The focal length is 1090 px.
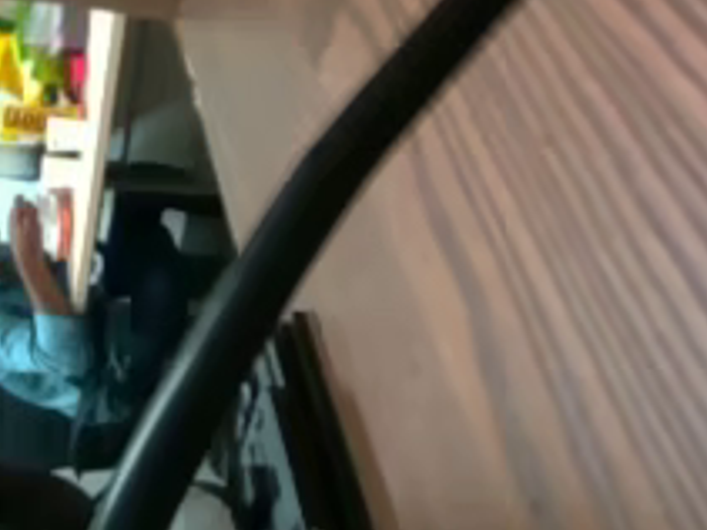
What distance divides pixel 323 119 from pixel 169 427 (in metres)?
0.422

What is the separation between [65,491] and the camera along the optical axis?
375 mm

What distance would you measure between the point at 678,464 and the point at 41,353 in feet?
6.915

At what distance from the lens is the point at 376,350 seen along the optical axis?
42.3 cm

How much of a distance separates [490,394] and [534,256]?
45 mm

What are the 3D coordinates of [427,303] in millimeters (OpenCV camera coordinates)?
(22, 13, 383)

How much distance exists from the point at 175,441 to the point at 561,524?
0.240m

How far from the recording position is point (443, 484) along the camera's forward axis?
0.362 m

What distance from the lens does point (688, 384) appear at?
0.257 metres

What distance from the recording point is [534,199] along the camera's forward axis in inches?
12.64

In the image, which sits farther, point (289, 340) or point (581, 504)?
point (289, 340)

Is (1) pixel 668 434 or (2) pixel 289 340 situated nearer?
(1) pixel 668 434

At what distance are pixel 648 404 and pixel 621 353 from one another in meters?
0.015

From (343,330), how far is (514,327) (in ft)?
0.450

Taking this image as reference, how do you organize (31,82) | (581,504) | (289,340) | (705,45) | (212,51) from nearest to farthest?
(705,45)
(581,504)
(289,340)
(212,51)
(31,82)

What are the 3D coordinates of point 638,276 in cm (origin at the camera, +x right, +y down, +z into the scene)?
(6.2, 0.3, 27.5)

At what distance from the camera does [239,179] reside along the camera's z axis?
0.626 metres

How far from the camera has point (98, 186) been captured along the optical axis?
216.2 cm

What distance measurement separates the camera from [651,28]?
10.86 inches

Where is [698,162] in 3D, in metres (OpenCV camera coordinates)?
(0.070, -0.021, 0.258)

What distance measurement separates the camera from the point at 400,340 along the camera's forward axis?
40.3cm

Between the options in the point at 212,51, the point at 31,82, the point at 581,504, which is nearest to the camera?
the point at 581,504
